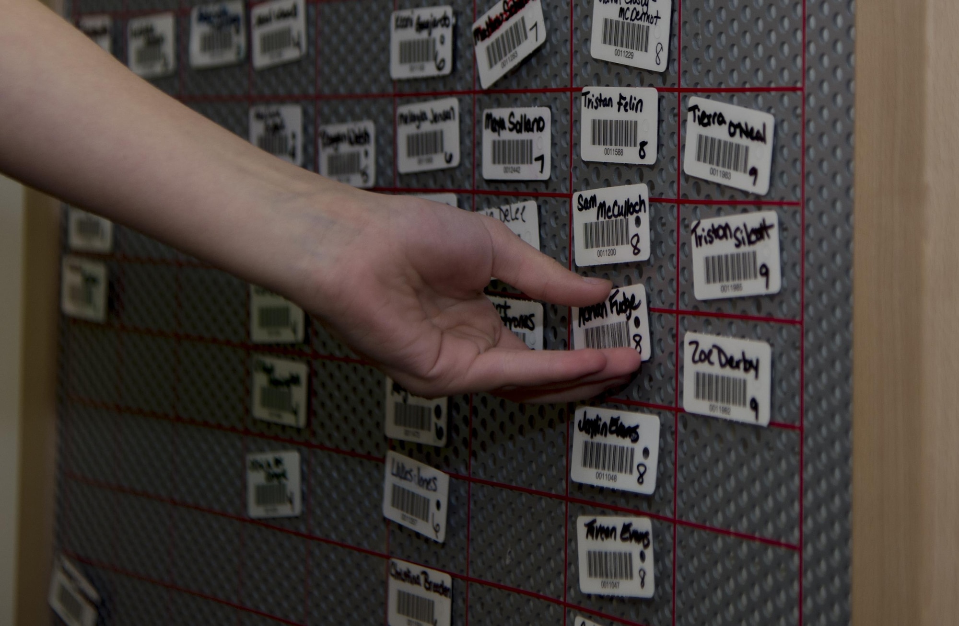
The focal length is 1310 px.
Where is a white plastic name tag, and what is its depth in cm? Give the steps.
Pixel: (729, 144)
Edge pixels: (686, 110), (768, 176)
Apparent size = √((768 − 686)² + (176 − 110)²) = 105 px
Real size ≈ 5.6 cm
Distance = focal length × real size ÷ apparent size = 1310 × 5.6 ÷ 105 = 69.9 cm
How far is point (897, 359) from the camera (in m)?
0.655
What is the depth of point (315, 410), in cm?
88.2
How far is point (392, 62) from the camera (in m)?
0.831
